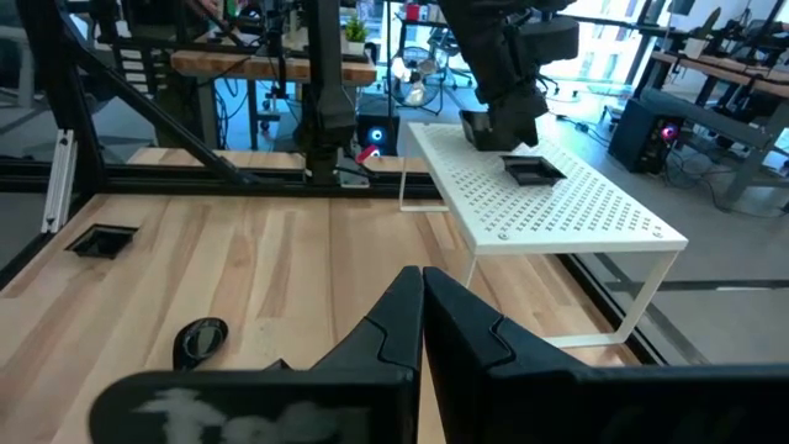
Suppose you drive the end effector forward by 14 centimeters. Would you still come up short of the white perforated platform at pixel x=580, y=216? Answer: Yep.
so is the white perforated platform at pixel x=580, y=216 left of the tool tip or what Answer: Nope.
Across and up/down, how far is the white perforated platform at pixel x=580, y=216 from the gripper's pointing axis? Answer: Right by 18.6 centimeters, then down by 9.0 centimeters.
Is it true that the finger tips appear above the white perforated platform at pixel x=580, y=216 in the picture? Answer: Nope.
